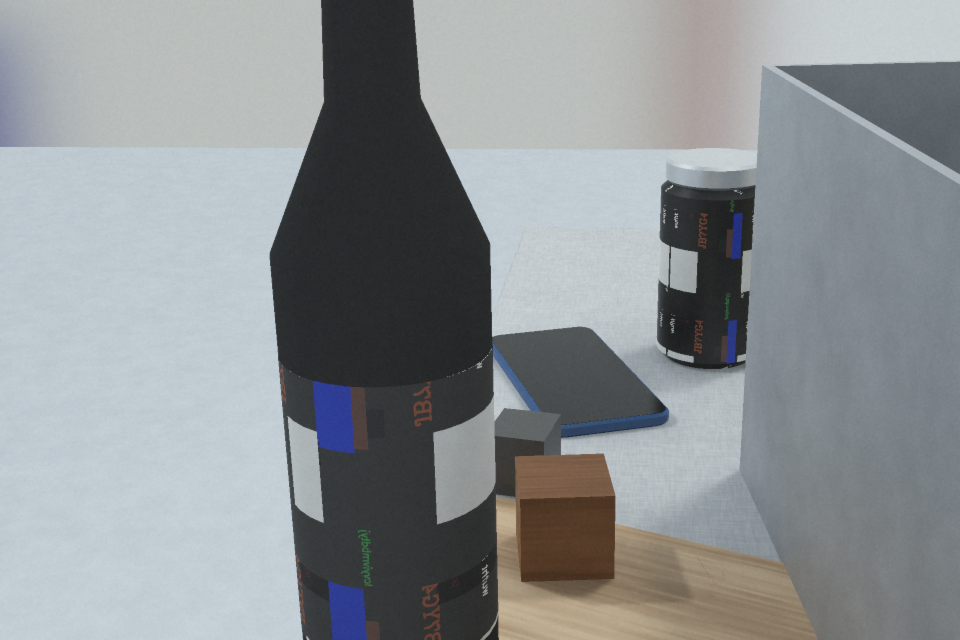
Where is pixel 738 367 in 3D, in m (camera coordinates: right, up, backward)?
(0.173, -0.032, -0.792)

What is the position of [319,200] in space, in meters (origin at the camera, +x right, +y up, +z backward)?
(-0.051, 0.038, -0.380)

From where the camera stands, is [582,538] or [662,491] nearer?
[582,538]

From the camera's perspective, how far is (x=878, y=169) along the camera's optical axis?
1.349ft

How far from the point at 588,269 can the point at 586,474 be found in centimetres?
46.7

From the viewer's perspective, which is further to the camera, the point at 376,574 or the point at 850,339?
the point at 850,339

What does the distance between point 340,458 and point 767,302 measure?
0.27m

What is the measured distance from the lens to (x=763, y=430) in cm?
59.4

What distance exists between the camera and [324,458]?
1.313 ft

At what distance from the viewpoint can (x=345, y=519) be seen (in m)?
0.41

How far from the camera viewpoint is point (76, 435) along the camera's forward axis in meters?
2.46

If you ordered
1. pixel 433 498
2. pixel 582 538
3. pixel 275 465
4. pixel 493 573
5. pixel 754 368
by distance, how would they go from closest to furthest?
pixel 433 498 → pixel 493 573 → pixel 582 538 → pixel 754 368 → pixel 275 465

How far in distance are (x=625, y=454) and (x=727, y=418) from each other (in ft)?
0.27

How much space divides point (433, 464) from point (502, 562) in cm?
18.1

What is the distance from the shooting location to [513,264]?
3.360 ft

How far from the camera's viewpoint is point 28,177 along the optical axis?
4.79m

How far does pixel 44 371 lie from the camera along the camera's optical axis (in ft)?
9.17
